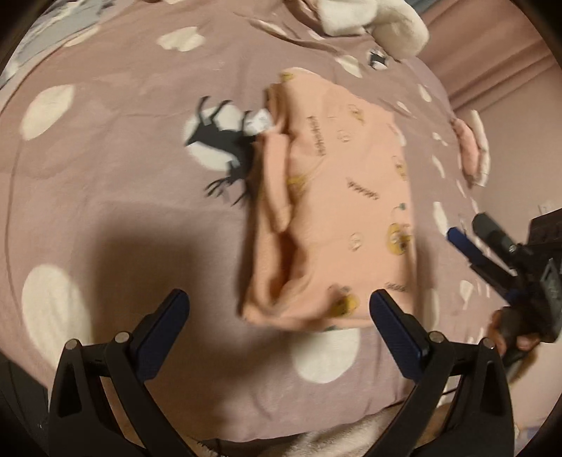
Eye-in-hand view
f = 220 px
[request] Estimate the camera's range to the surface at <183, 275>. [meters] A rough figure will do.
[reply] Estimated at 0.12 meters.
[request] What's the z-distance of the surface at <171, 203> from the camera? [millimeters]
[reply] Estimated at 125 millimeters.
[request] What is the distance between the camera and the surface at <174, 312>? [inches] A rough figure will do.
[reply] 3 inches or so.
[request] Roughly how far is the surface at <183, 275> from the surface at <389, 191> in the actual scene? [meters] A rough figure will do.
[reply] Roughly 0.17 meters.
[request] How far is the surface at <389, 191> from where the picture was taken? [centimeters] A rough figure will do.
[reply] 17 centimeters from the camera.
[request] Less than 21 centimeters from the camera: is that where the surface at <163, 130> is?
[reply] Yes
